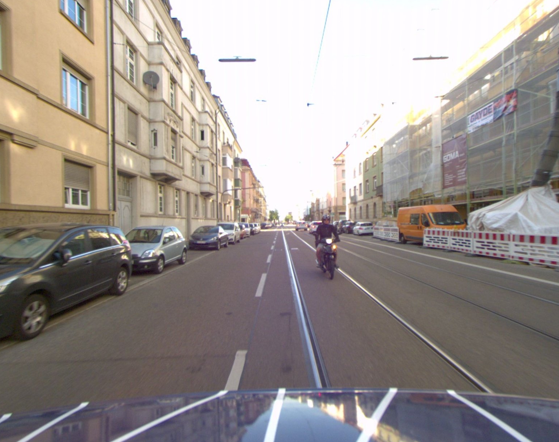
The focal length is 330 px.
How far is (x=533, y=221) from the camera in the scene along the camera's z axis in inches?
440

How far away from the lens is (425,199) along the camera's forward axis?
24.7 metres

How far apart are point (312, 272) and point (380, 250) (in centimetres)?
777

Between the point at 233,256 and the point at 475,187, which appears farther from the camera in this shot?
the point at 475,187

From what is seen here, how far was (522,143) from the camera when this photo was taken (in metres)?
15.0

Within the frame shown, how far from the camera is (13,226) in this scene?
30.0ft

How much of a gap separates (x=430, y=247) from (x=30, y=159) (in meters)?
17.3

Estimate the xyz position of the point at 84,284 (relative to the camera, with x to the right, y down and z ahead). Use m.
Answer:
(-3.49, 1.14, 5.92)

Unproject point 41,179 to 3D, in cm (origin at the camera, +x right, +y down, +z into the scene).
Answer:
(-737, -130, 1028)

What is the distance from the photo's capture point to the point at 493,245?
12.8 meters

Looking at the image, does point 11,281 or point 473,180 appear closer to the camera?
point 11,281

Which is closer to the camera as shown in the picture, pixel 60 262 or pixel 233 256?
pixel 60 262

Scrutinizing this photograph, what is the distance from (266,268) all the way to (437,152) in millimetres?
17805

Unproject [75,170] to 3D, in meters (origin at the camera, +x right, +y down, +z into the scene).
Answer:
(-7.57, -1.87, 12.32)

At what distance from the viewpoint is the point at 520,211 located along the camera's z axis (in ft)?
38.8

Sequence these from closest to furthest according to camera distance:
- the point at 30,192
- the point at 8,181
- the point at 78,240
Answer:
the point at 78,240 < the point at 8,181 < the point at 30,192

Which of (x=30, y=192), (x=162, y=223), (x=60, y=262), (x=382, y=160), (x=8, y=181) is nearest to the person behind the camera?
(x=60, y=262)

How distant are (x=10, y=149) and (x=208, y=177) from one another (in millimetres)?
21491

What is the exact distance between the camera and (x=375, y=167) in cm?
4387

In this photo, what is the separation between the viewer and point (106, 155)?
1410 cm

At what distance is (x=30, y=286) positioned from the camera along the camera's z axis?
4715 millimetres

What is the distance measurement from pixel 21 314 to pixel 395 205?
107 feet

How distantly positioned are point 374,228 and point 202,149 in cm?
1740
